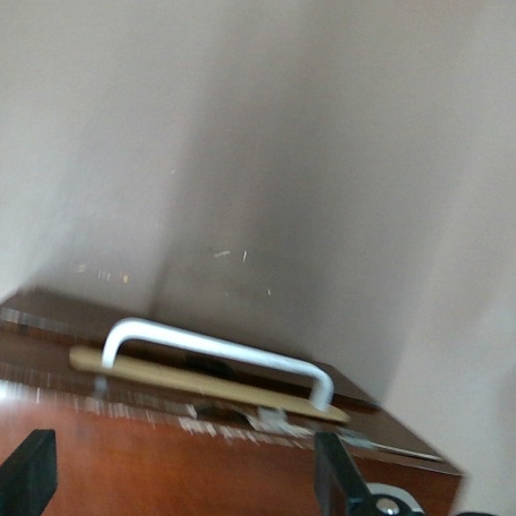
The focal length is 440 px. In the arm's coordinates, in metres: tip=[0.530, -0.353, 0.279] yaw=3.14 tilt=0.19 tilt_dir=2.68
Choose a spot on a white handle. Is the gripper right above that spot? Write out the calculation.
White handle: pixel (128, 328)
Where the gripper would land: (164, 339)
Offset right in the image ≈ -0.022 m
Offset up in the image ≈ 0.009 m
Image right, in the arm's axes = (cos(yaw), sin(yaw)) = (cos(3.14), sin(3.14)) = (-1.000, 0.002)
Image up, in the arm's axes = (-sin(yaw), cos(yaw)) = (-0.002, -1.000)
Move = offset right × image right + offset up × image up = -0.022 × (-1.000, 0.002) + 0.009 × (-0.002, -1.000) = (0.022, -0.009) m
New position = tip + move = (0.530, -0.353) + (0.022, -0.009) = (0.552, -0.362) m
Distance to move = √(0.022² + (-0.009)²) = 0.024 m
Lined up (within 0.02 m)? 0.024 ≥ 0.02, so no
